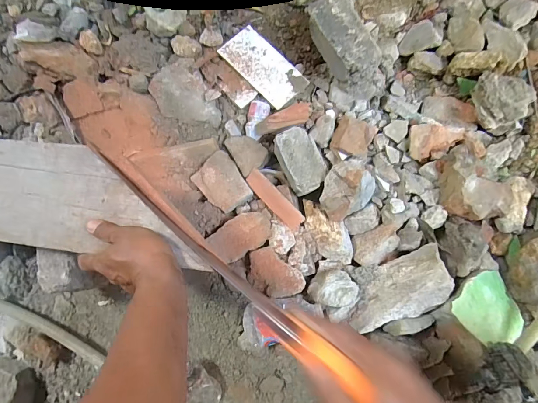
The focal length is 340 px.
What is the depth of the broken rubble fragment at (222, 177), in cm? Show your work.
Edges: (206, 160), (243, 204)
True size ≈ 10.7 cm
Apparent size = sqrt((243 - 206)^2 + (204 - 160)^2) = 57 px
Depth = focal length * true size / apparent size = 340 * 10.7 / 57 = 63.8 cm
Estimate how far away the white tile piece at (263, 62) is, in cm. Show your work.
Edges: (232, 37), (294, 98)
True size ≈ 17.0 cm
Apparent size = sqrt((294 - 232)^2 + (98 - 37)^2) = 87 px
Depth = focal length * true size / apparent size = 340 * 17.0 / 87 = 66.4 cm
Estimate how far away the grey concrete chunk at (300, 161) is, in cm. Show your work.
Edges: (285, 130), (315, 190)
True size ≈ 12.0 cm
Apparent size = sqrt((315 - 285)^2 + (190 - 130)^2) = 67 px
Depth = focal length * true size / apparent size = 340 * 12.0 / 67 = 60.9 cm
